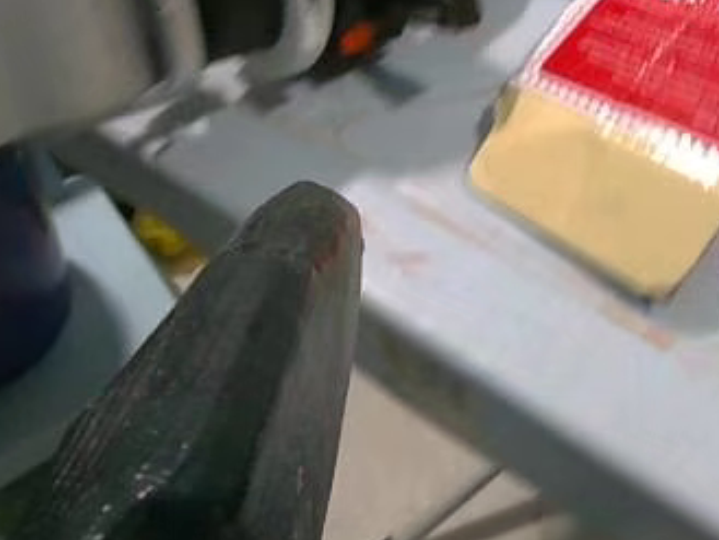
So which is further, the point at 81,202 or the point at 167,195? Reply in plain English.
Answer: Looks like the point at 81,202.
How far off is the point at 529,147 from whoever took this picture? (in centimeters) Reply in plain English.
Answer: Approximately 23.3 centimetres.
Does the gap between the lens and the point at 232,12 exceed 10 centimetres?
Answer: yes
how far the point at 293,237 from the point at 81,202
(in centimeters) Reply in plain English.
Answer: It's about 88.7 centimetres.
Need depth of the point at 293,237 from the camera. (in centimeters) Reply in plain English.
Answer: Roughly 8.6 centimetres from the viewpoint.
Check whether the distance from the camera to the point at 678,309 is below 30 centimetres.
Answer: yes
how far apart the point at 232,12 and the point at 269,280
(in centimeters) Reply in plain English.
Answer: Around 17.8 centimetres, point to point.
Can you tell if the point at 269,280 is more than 3.8 centimetres away from the camera?
Answer: yes
